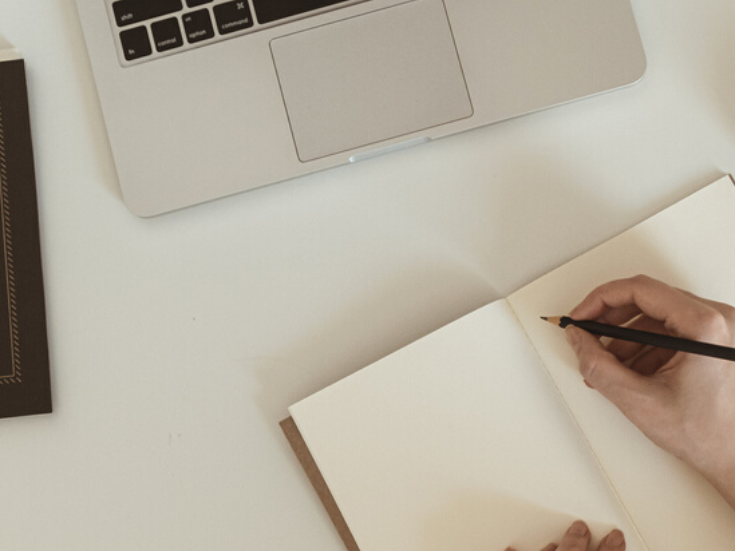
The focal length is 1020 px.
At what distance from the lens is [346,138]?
29.6 inches

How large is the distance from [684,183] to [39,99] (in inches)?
19.4

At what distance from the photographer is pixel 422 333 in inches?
30.1

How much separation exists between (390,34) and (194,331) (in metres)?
0.26

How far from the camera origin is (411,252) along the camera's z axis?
765 millimetres

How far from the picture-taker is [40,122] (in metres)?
0.81

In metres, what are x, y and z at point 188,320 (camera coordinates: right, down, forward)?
(-0.13, 0.03, 0.78)

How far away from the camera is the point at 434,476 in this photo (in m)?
0.74

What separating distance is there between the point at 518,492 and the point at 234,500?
0.68 feet

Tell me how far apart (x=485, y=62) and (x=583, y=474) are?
12.2 inches

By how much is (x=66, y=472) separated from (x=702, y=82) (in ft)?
1.82

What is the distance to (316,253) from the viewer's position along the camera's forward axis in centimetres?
77

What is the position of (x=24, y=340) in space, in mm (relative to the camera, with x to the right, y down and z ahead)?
(-248, 47, 788)

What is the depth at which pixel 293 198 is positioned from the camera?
78 cm

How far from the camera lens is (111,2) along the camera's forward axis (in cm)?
78

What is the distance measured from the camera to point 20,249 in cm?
80

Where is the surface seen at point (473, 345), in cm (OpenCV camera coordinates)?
(8, 5, 74)
